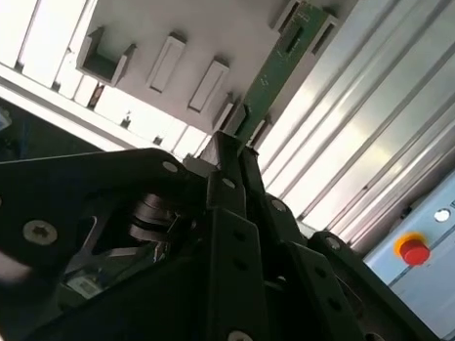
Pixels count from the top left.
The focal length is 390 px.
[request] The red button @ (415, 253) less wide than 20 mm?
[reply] no
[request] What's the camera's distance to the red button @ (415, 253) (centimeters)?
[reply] around 42.8 cm
